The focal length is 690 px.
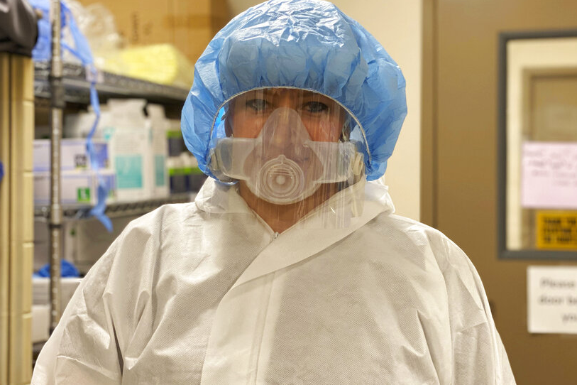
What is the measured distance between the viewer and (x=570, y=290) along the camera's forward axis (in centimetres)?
224

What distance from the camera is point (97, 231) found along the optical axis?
7.37 ft

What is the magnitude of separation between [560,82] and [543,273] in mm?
636

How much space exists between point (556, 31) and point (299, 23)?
1637 mm

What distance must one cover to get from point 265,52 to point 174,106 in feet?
6.04

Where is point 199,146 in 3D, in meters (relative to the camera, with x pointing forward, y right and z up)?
(1.02, -0.13, 0.07)

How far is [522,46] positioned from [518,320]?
913mm

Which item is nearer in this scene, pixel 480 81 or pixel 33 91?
pixel 33 91

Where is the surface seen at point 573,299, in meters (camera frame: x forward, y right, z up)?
(2.24, 0.94, -0.35)

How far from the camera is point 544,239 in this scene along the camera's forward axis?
2.28m

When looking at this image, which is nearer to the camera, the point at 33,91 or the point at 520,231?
the point at 33,91

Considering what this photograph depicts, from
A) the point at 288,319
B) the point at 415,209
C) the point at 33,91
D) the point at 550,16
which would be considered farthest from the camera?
the point at 550,16

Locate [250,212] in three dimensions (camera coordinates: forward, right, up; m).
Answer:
(0.96, -0.05, -0.03)

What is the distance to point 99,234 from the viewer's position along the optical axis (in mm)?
2243

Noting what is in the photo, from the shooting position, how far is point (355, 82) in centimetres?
91

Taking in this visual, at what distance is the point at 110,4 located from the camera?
2371 millimetres

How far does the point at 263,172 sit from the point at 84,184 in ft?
4.03

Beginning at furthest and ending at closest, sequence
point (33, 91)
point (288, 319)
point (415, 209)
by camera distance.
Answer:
1. point (33, 91)
2. point (415, 209)
3. point (288, 319)

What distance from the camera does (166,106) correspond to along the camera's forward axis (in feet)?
8.75

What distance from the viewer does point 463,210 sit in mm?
2310

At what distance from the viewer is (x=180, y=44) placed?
2368 millimetres

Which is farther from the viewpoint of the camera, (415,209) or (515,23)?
(515,23)

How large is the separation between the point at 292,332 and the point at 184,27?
1684 mm
